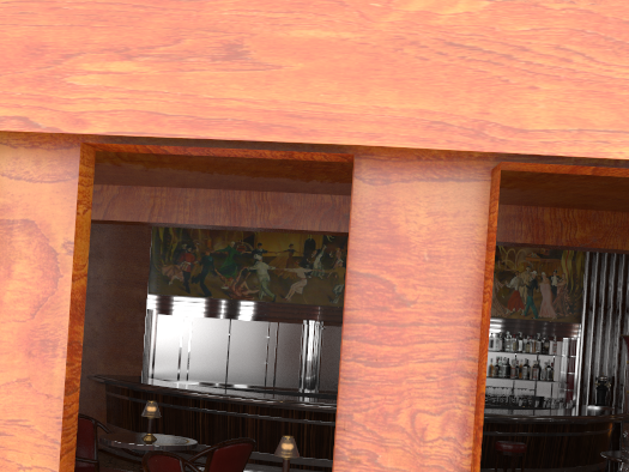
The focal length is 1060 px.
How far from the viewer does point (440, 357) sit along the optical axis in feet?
10.8

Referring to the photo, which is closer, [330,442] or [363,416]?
[363,416]

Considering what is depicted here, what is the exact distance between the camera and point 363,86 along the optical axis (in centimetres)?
315

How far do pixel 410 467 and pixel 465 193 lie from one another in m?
0.86

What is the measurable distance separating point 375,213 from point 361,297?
0.87 ft

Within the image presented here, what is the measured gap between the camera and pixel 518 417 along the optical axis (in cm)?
1252

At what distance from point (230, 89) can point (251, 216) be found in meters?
2.70

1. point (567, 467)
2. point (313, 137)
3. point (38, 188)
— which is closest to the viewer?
point (313, 137)

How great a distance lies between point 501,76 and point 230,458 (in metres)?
3.84

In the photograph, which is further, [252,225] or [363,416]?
[252,225]

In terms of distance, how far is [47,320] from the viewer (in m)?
3.39

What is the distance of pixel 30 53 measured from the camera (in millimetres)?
3240

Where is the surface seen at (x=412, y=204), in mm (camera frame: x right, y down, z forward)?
(301, -96, 3342)

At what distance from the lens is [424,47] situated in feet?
10.4

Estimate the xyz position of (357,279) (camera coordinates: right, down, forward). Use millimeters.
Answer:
(133, 137, 3327)

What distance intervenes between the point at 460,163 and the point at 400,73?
37 centimetres

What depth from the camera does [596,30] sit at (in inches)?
125

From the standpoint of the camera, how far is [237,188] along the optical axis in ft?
19.0

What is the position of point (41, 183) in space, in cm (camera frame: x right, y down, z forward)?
(-89, -17, 343)

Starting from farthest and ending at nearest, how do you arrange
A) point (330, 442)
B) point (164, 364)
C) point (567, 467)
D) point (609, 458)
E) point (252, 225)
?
point (164, 364) > point (567, 467) > point (330, 442) > point (609, 458) > point (252, 225)

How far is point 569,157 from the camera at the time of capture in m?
3.35

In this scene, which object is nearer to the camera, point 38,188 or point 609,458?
point 38,188

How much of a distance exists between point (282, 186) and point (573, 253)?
429 inches
